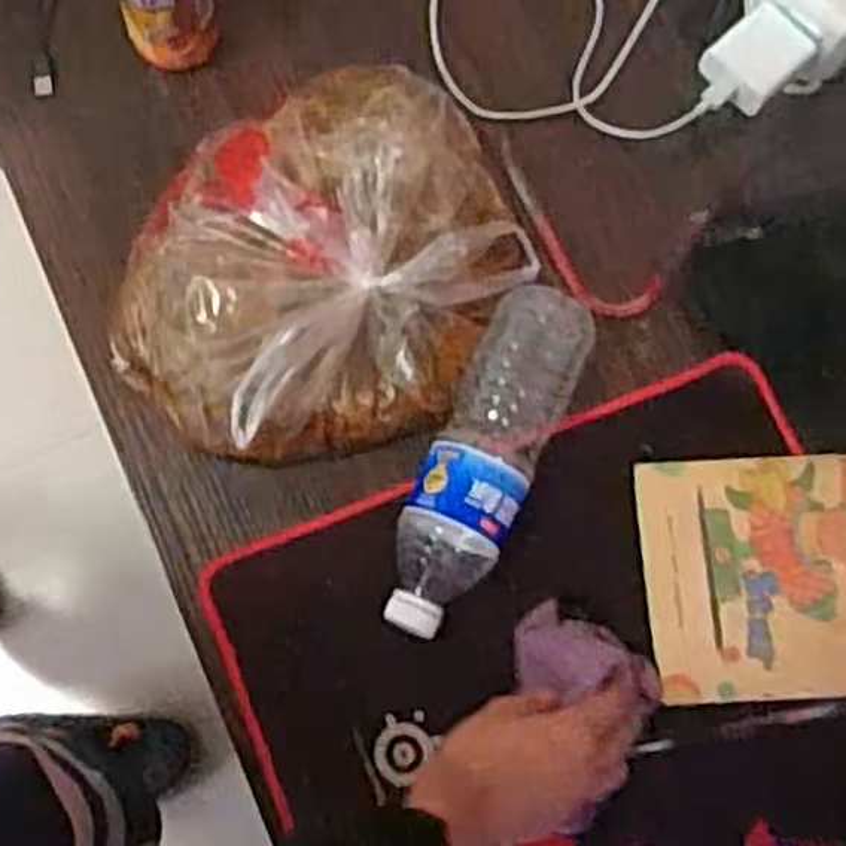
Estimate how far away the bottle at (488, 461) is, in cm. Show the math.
Opposite edges: (562, 289), (405, 631)
True size ≈ 23.1 cm
Size in pixels = √((562 − 405)² + (631 − 289)²) = 376 px
Focal length ≈ 1090 px
Depth = focal length × true size ÷ size in pixels = 1090 × 23.1 ÷ 376 = 67.0 cm
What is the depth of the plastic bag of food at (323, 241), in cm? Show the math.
Opposite edges: (124, 270), (539, 267)
True size ≈ 26.7 cm
Size in pixels = √((539 − 124)² + (270 − 267)²) = 415 px
Depth = focal length × true size ÷ size in pixels = 1090 × 26.7 ÷ 415 = 70.1 cm
